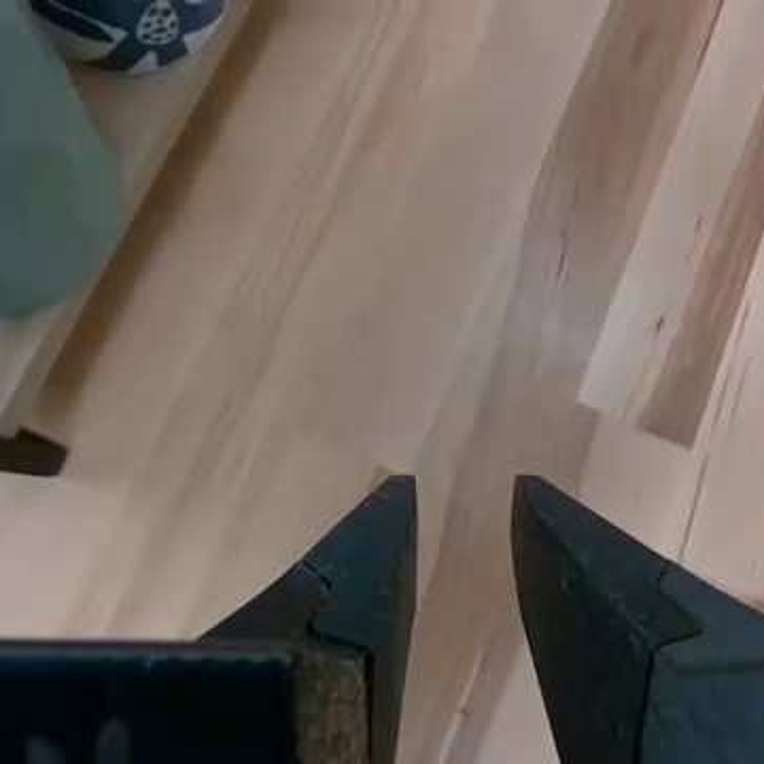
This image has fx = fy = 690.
Input: What translation, sideways and vertical only, points the jaws at the blue-patterned mug at (130, 35)? Report lengths in mm. No need to be exact.
Output: The move is 94 mm to the left and 85 mm up.
Input: How much approach distance remains between the fingertips and the blue-patterned mug at (130, 35)? Report lengths in mm. No need to be exact.
Output: Something like 131 mm.
